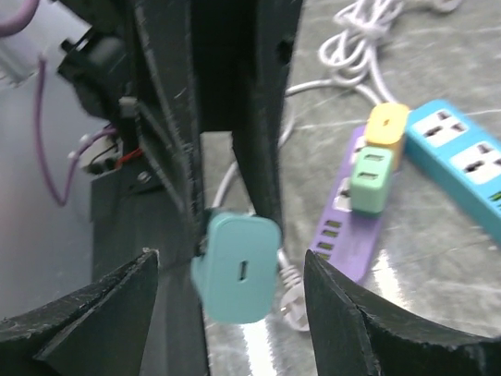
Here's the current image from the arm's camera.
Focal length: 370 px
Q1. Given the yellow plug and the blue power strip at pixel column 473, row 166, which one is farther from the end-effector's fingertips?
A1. the blue power strip

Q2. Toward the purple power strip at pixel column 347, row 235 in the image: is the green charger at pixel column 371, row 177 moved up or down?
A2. down

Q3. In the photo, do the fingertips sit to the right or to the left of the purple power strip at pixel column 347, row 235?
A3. left

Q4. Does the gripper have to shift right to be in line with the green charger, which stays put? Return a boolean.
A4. true

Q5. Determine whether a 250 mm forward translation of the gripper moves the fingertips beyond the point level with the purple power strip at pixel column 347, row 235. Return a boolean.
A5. true

